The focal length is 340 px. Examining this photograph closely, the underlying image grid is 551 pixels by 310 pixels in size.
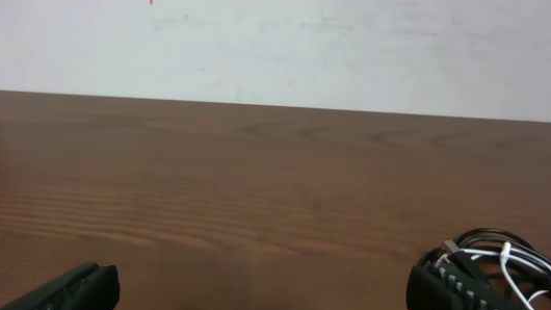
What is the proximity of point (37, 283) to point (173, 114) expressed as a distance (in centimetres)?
33.8

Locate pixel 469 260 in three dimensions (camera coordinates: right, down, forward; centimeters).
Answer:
(15.9, 8.7, 27.9)

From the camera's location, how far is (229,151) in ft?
1.55

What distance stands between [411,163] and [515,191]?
12.7 cm

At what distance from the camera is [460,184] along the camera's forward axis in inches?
17.15

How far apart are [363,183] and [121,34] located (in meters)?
0.46

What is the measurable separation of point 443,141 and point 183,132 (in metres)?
0.40

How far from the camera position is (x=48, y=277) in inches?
10.86

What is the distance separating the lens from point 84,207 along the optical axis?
35.3 cm

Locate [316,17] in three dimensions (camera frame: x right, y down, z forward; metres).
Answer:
(0.064, -0.218, 0.540)

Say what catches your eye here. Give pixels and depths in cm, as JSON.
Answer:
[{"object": "pale wall", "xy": [346, 26], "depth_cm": 54.5}]

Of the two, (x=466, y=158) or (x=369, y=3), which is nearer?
(x=466, y=158)

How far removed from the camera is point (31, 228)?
0.32 metres

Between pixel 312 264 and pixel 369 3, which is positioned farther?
pixel 369 3

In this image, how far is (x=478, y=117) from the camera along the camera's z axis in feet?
2.03

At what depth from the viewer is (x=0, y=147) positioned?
0.44 m

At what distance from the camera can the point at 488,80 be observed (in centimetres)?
58.6

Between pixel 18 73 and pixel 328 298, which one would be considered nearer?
pixel 328 298
